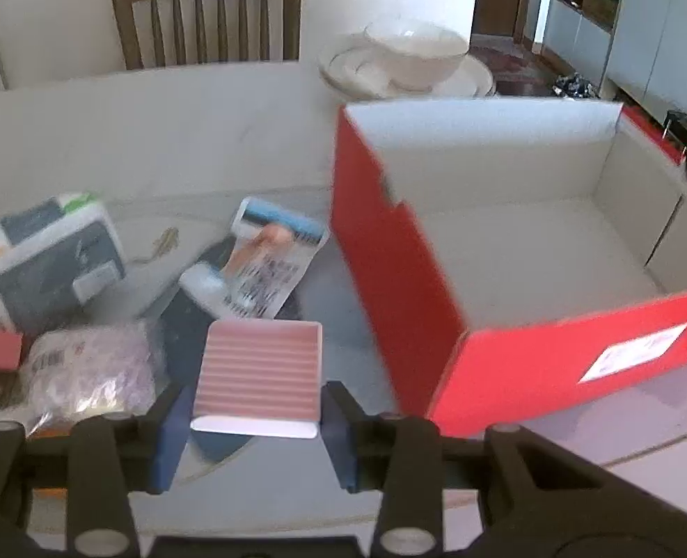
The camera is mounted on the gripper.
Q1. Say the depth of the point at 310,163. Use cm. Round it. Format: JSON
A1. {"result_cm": 49}

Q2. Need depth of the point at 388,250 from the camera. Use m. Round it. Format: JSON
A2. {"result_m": 0.30}

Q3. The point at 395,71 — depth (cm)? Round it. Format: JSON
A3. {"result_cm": 52}

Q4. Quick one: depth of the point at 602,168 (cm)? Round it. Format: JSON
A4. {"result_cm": 46}

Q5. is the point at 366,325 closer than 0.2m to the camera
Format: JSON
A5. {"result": false}

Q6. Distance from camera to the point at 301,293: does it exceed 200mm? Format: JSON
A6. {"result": true}

